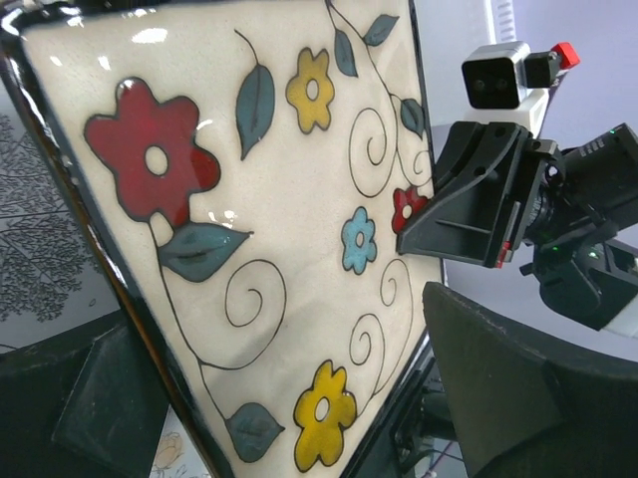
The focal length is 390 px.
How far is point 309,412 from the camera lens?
16.7 centimetres

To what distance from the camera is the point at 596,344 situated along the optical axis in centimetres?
67.1

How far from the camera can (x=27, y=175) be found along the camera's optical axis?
171mm

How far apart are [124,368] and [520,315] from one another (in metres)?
0.78

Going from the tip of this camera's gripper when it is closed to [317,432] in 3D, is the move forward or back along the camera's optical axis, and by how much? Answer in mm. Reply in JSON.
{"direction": "forward", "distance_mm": 23}

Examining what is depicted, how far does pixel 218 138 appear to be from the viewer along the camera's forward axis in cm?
11.8

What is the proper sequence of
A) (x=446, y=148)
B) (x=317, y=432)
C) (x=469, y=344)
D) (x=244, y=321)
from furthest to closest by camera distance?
(x=446, y=148)
(x=317, y=432)
(x=244, y=321)
(x=469, y=344)

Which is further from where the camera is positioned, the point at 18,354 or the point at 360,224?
the point at 360,224

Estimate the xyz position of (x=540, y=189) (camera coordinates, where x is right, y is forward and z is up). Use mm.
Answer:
(179, 302, 41)

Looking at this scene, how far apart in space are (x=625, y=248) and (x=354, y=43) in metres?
0.33

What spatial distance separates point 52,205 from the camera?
7.04 inches

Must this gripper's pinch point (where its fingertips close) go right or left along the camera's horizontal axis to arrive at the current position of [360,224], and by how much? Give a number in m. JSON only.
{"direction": "right", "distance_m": 0.027}

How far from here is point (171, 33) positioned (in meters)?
0.10

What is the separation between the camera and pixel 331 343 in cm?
18.1

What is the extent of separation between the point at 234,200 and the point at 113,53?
0.170 feet

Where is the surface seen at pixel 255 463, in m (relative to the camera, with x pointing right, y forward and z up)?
(-0.020, 0.136, -0.078)

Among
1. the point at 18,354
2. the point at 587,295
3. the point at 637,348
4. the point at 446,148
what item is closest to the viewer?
the point at 18,354

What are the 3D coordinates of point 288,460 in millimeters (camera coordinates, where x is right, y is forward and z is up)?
(-9, 155, -87)

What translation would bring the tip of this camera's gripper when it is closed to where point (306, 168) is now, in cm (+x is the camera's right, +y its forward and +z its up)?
(-0.1, 1.1, 4.8)

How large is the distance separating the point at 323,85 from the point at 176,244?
100 mm

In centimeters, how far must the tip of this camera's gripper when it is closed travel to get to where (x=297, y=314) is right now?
1.4

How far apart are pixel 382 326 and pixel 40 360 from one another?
179 millimetres

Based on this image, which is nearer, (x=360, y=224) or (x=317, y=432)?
(x=317, y=432)

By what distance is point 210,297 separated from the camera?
118 millimetres

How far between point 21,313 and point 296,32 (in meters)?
0.16

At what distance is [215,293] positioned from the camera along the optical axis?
12.0 centimetres

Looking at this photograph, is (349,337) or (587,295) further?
(587,295)
